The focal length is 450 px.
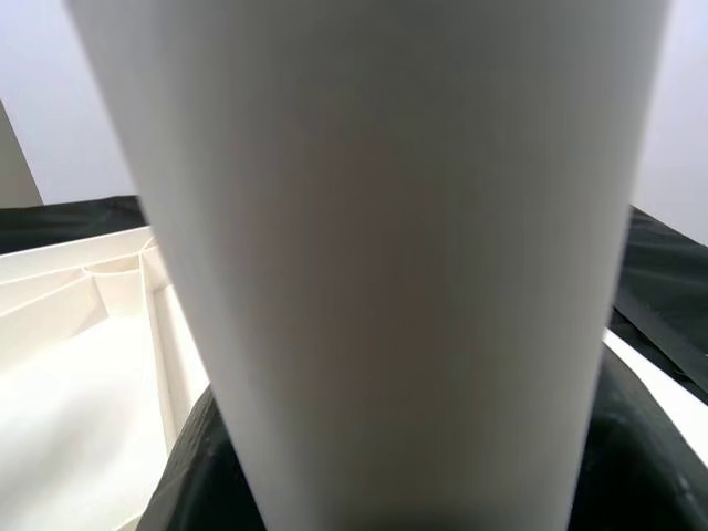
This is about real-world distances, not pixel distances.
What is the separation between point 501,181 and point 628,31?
19 mm

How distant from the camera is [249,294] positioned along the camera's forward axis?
1.95 inches

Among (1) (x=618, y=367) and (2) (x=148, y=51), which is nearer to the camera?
(2) (x=148, y=51)

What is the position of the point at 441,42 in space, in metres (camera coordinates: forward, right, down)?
(0.038, 0.007, -0.018)

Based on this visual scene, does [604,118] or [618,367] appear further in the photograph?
[618,367]

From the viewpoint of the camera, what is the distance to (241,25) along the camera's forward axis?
39mm

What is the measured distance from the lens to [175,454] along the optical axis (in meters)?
0.061

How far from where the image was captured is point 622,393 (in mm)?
62

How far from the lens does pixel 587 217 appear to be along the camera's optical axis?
1.89 inches

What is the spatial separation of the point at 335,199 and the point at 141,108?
2.2 centimetres

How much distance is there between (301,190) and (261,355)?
0.021 metres

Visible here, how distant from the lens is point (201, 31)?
3.9cm

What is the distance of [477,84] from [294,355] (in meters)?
0.034

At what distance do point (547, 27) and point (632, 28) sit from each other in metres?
0.011

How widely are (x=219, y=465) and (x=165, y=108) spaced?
0.149 ft

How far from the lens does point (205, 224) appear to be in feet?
0.157

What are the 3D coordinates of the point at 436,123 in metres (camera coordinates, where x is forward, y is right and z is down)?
(0.040, 0.007, -0.012)

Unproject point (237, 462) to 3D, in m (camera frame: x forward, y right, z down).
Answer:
(0.063, -0.016, 0.028)

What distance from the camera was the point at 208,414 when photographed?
64mm

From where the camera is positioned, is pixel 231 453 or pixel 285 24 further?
pixel 231 453

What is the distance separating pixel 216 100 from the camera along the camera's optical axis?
4.2 centimetres
